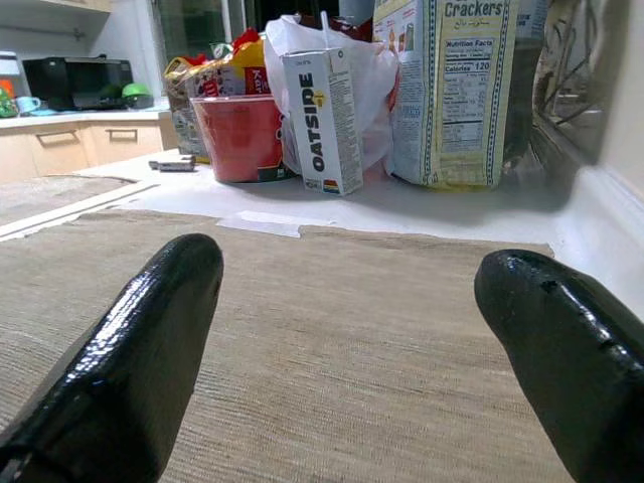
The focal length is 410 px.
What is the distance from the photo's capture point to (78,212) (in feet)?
1.098

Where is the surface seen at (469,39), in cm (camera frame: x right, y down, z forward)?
(10.8, -14.5, 29.5)

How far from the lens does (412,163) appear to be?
1.107 feet

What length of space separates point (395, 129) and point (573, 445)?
304 millimetres

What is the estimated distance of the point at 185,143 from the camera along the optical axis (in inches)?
21.10

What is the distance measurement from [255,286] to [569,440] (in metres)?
0.143

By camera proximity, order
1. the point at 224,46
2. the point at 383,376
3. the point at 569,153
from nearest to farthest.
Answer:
the point at 383,376 < the point at 569,153 < the point at 224,46

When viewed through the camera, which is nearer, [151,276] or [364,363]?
[151,276]

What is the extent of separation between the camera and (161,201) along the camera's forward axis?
354 millimetres

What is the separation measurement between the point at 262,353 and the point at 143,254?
0.131m

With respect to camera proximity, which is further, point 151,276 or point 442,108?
point 442,108

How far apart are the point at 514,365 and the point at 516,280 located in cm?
1.9

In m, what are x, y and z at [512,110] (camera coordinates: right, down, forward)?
(0.175, -0.117, 0.370)

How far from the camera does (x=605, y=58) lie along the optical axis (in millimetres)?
264

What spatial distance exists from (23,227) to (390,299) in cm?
28.3

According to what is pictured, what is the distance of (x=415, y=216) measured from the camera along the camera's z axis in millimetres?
278

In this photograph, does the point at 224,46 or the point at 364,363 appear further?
the point at 224,46

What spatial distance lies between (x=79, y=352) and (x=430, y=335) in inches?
4.63

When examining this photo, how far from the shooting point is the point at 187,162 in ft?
1.587

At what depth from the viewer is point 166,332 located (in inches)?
2.67

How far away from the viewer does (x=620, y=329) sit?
62mm

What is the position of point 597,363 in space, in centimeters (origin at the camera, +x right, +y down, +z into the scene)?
(4.3, 1.9, 6.3)

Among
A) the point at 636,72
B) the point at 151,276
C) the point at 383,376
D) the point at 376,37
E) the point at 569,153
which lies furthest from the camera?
the point at 376,37
